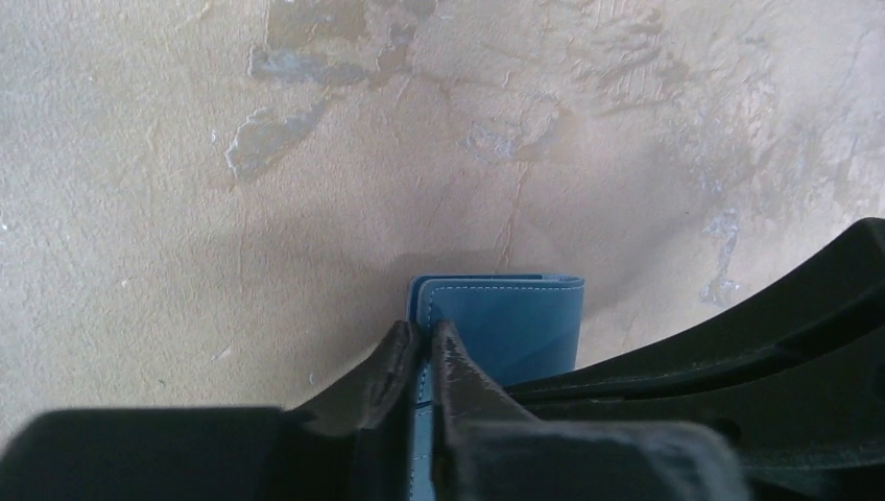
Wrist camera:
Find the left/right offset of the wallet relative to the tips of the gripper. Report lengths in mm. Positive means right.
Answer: 31
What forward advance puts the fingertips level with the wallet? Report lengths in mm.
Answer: 9
